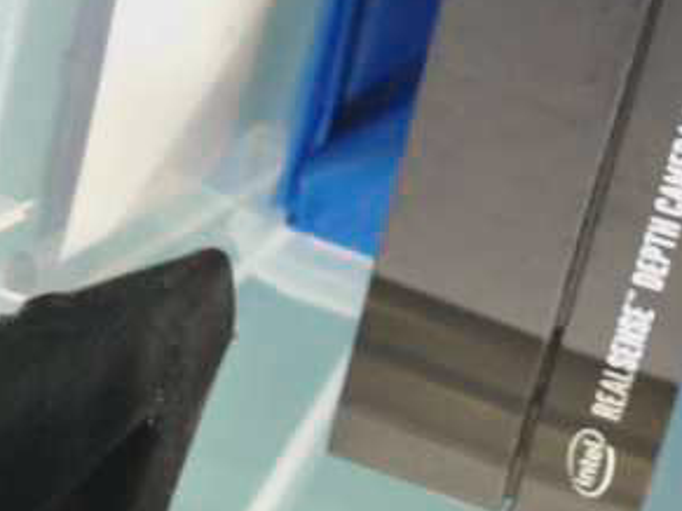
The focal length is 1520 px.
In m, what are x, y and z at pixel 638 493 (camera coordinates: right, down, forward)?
(0.048, 0.038, 0.242)

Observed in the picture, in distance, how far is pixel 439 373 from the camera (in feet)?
0.803

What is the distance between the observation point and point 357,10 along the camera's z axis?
0.312 meters

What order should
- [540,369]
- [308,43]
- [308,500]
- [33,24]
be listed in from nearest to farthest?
[33,24], [540,369], [308,500], [308,43]

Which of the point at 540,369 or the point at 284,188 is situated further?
the point at 284,188

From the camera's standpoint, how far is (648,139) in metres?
0.225

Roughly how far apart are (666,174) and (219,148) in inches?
3.67

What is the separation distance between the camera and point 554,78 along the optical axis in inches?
8.90

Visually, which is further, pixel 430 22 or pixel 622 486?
pixel 430 22

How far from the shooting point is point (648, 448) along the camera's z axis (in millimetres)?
239

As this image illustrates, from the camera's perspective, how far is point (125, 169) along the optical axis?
250 millimetres

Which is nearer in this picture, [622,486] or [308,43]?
[622,486]

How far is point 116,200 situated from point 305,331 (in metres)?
0.074

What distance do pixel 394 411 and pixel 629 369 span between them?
1.54 inches

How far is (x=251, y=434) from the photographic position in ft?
0.913

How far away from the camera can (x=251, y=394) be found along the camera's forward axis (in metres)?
0.289

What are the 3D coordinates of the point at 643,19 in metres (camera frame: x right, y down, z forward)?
(0.044, -0.035, 0.220)

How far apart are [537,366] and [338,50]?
98 mm

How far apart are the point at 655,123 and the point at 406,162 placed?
3.9 cm

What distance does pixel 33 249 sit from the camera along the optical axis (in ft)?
0.758

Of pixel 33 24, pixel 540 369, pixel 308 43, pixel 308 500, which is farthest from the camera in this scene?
pixel 308 43

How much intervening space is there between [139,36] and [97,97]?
0.040 ft

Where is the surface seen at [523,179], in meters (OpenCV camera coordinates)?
(0.028, -0.012, 0.232)
